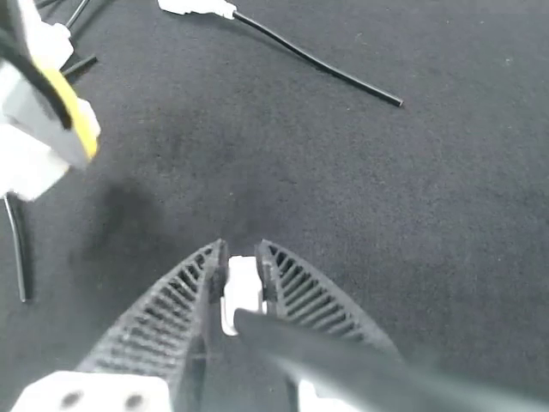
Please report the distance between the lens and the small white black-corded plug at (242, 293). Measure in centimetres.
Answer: Somewhere near 11.4 cm.
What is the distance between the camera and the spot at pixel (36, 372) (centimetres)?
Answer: Maybe 18.8 cm.
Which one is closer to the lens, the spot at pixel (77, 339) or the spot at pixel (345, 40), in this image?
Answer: The spot at pixel (77, 339) is the nearer one.
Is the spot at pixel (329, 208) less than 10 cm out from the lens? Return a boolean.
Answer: false
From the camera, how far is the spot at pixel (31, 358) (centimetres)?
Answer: About 19.0 cm from the camera.
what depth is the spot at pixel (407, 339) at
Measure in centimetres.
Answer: Maybe 19.3 cm.
